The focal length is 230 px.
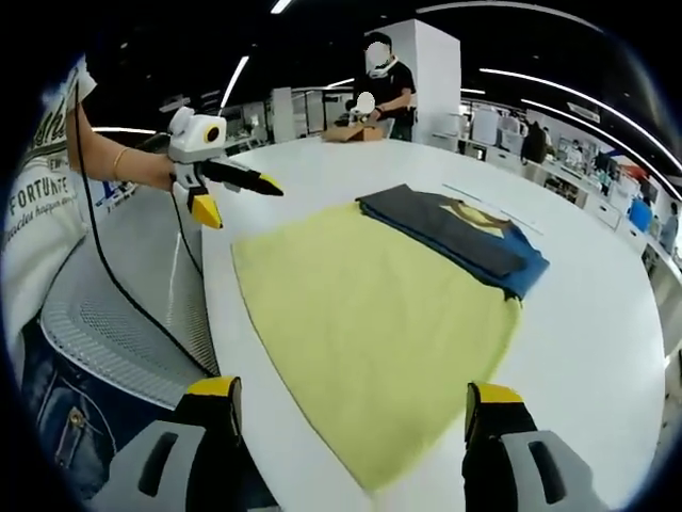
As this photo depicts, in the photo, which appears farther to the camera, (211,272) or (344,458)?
(211,272)

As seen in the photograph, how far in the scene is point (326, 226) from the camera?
1.156 feet

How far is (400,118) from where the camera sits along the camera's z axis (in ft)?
4.267

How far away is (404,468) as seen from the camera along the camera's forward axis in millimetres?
109

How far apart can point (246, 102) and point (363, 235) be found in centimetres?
593.3

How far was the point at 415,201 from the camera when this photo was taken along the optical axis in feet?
1.367

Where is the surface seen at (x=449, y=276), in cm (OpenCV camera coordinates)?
(11.7, -0.1, 25.3)

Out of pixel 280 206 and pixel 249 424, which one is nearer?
pixel 249 424

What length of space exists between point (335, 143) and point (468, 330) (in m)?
1.281

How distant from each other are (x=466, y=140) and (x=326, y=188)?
2331 mm

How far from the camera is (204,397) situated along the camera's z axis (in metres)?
0.071

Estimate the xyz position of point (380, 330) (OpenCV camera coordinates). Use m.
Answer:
(0.028, 0.048, 0.202)

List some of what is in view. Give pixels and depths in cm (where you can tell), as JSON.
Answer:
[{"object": "cardboard box", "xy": [358, 130], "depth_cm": 114.5}, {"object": "mesh chair", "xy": [118, 309]}, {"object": "person", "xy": [384, 85], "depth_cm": 114.4}, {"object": "garment", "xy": [458, 240], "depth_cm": 30.6}]

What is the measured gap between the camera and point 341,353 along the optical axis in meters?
0.185

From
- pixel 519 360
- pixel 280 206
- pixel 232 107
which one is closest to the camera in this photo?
pixel 519 360

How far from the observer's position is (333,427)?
137 mm

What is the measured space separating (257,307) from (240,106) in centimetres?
600.5

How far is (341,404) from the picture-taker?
0.151 meters
